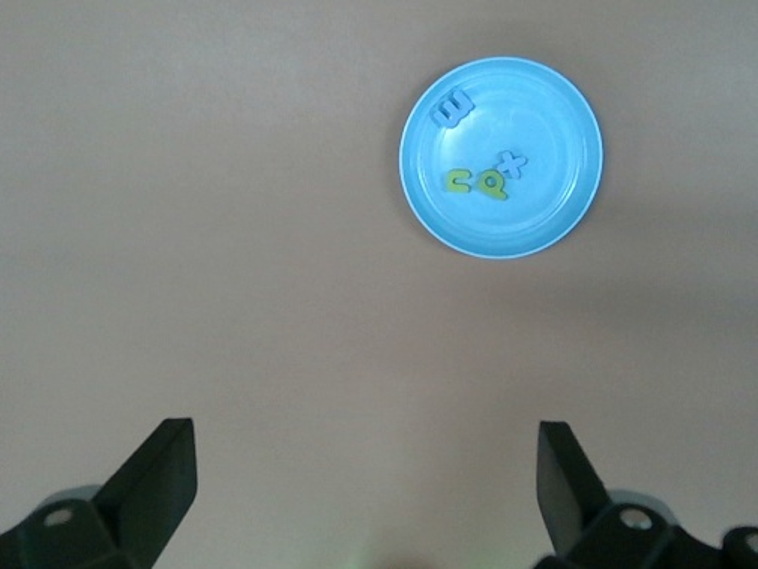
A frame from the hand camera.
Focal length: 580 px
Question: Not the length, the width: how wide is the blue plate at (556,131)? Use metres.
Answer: 0.200 m

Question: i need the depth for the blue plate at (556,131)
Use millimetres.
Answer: 585 mm

